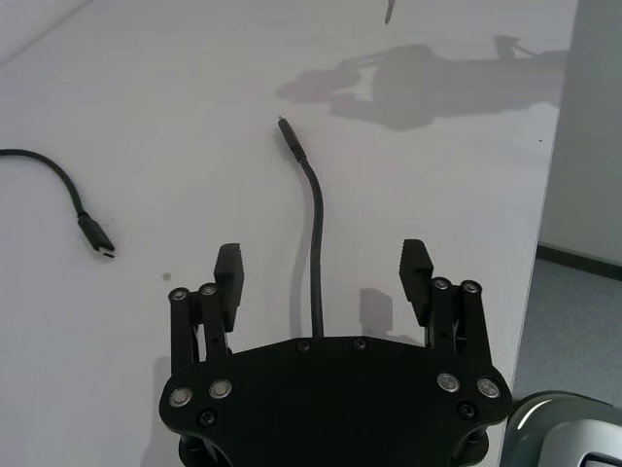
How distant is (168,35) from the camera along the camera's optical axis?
37.1cm

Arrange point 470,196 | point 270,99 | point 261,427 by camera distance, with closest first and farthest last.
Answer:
point 261,427 → point 470,196 → point 270,99

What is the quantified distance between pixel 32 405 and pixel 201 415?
12.6cm

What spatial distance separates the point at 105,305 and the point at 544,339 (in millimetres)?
1187

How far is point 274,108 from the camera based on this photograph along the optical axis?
0.280 meters

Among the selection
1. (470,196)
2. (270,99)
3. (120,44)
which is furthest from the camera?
(120,44)

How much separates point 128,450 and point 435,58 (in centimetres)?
31.3

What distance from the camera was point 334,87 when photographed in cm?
28.6

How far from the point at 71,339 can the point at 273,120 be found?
183 millimetres

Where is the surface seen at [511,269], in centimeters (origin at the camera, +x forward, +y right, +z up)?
(18.7, 9.9, -1.7)

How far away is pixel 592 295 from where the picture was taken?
3.713 ft

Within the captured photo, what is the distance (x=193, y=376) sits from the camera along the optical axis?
105 millimetres

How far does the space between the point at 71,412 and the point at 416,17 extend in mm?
373

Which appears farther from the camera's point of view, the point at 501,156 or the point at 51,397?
the point at 501,156

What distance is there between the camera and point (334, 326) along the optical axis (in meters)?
0.179

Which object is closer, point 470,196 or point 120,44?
point 470,196

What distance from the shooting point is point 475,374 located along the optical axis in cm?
10.2

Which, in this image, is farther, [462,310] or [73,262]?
[73,262]

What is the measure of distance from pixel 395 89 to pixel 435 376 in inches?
8.94

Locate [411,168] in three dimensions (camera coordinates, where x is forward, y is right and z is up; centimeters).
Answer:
(23.0, 6.1, 4.0)

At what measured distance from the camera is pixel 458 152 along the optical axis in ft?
0.767

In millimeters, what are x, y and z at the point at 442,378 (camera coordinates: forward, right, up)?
(101, 35, -38)

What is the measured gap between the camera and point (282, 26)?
353 mm
